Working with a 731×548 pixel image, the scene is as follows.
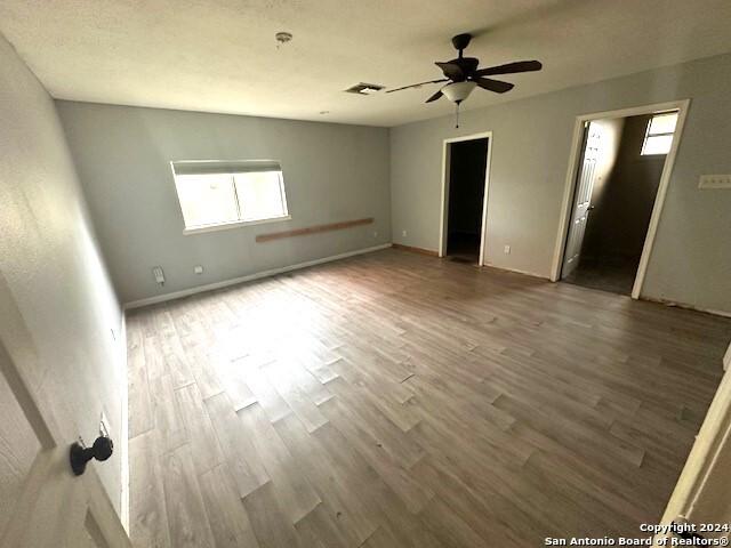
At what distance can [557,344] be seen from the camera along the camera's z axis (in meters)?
2.61

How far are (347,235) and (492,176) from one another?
2768 millimetres

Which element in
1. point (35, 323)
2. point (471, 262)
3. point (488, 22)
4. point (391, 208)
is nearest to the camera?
point (35, 323)

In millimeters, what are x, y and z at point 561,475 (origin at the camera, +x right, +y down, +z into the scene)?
(1037, 1068, 1510)

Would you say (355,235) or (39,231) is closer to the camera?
(39,231)

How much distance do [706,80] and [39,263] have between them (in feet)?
16.4

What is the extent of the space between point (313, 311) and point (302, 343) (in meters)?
0.72

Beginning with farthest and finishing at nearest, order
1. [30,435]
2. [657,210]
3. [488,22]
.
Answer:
[657,210], [488,22], [30,435]

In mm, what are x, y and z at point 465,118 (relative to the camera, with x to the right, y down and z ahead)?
(1573, -2455, 4488)

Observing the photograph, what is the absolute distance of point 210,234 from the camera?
4.16 m

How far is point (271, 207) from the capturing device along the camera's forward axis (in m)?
4.75

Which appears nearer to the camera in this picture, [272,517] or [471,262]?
[272,517]

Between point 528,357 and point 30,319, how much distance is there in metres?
2.95

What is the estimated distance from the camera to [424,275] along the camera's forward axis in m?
4.53

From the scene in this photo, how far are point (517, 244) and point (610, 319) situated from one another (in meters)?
1.63

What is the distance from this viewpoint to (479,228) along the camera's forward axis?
7.00 m

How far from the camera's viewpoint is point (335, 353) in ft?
8.67

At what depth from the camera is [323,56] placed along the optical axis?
229 centimetres

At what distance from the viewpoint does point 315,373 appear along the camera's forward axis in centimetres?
238

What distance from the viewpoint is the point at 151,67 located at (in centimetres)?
233

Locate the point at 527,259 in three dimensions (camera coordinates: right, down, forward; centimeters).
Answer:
(241, -21, 426)

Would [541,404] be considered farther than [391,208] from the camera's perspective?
No

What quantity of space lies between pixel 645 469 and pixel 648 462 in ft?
0.19
